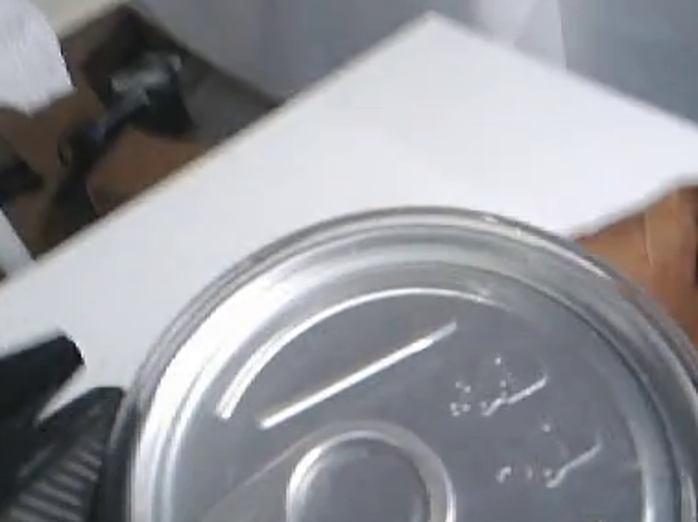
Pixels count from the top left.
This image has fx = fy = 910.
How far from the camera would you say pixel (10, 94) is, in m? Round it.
About 1.30m from the camera.
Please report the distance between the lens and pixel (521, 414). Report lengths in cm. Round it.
It's 11cm away.
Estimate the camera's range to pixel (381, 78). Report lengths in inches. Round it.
I'd say 39in.
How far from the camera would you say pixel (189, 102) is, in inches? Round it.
98in, roughly.
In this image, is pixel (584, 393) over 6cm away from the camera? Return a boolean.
true
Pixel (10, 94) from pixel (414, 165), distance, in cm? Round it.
Just about 70cm.
